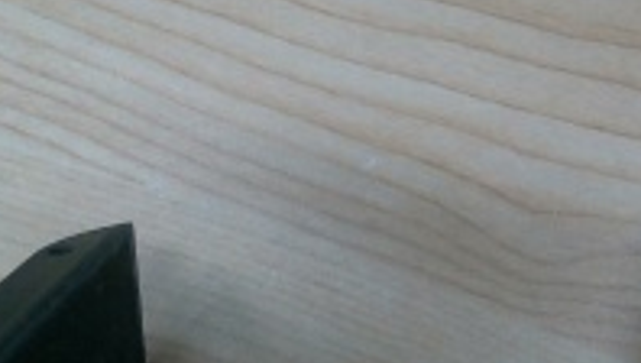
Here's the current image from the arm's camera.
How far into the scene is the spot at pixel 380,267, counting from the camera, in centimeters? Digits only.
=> 10.9
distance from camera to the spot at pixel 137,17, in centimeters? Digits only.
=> 13.8
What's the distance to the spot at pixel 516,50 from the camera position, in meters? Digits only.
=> 0.130
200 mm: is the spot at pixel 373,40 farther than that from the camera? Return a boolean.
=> false
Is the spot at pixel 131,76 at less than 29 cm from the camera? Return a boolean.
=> true
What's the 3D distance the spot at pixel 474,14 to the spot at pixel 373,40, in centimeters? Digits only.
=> 2.0
